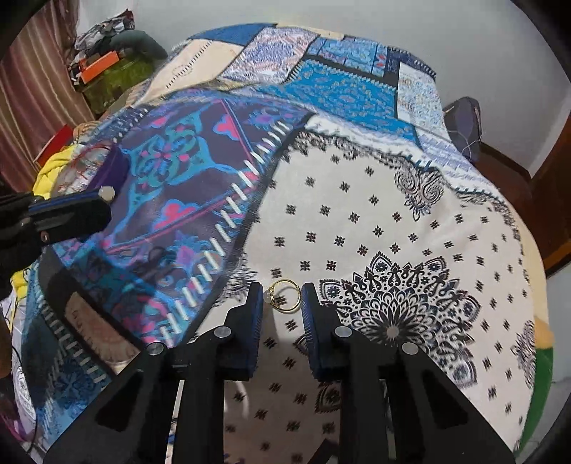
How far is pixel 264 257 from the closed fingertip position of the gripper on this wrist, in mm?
27

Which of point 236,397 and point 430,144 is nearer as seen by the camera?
point 236,397

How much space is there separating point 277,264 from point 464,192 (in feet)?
0.550

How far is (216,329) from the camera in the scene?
0.076 metres

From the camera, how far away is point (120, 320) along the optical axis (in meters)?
0.116

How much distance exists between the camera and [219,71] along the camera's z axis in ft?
1.332

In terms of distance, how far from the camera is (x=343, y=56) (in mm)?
383

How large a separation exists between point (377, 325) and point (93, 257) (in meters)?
0.213

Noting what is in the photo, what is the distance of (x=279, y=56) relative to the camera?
398 mm

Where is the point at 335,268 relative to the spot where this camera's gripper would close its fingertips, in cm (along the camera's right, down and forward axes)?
(3.5, -1.6, 0.5)

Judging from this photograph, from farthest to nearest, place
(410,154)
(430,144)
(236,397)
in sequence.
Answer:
(430,144), (410,154), (236,397)

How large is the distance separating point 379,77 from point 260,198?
468 millimetres

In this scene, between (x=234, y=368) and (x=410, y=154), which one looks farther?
(x=410, y=154)

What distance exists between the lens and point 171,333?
4.51 inches

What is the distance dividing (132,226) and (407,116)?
0.449m

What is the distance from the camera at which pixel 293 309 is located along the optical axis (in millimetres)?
127

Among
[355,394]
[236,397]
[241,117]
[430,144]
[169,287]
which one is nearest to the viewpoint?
[355,394]

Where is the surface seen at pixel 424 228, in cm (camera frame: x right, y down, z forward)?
(10.2, -0.5, 12.9)

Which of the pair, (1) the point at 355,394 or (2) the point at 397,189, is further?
(2) the point at 397,189

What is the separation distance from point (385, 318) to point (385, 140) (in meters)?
0.180

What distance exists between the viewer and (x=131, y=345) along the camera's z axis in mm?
108

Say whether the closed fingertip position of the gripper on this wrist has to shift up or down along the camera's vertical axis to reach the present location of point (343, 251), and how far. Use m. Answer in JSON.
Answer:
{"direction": "up", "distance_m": 0.027}

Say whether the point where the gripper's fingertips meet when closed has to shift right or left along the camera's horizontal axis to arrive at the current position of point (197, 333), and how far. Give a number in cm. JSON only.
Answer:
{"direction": "left", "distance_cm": 4.9}

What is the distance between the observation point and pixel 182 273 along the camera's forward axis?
5.44 inches

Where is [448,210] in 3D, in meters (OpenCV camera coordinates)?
(0.122, -0.018, 0.122)

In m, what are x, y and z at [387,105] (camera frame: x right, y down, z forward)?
(0.209, -0.250, 0.328)

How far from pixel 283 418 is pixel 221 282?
9.1 cm
